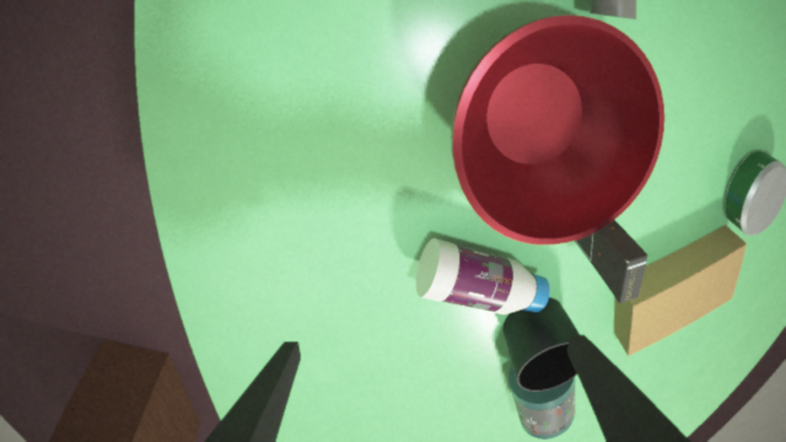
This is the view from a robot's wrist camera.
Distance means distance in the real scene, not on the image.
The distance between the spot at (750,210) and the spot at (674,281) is 110 millimeters.
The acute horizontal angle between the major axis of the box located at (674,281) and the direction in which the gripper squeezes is 20 deg.
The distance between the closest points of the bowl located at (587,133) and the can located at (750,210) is 171 millimeters.
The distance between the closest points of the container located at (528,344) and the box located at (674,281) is 56 millimeters.
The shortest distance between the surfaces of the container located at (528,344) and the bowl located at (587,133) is 98 millimeters.
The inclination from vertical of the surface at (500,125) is 90 deg.
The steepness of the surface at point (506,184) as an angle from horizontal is 52 deg.
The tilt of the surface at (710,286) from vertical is 90 deg.
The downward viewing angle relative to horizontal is 59 deg.
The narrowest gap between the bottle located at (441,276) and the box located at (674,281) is 95 millimeters.
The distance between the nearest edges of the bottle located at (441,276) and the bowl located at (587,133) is 40 millimeters.
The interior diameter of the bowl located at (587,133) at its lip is 128 millimeters.
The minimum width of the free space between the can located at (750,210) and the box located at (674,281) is 6 millimeters.
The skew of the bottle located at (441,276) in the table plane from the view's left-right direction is 19 deg.
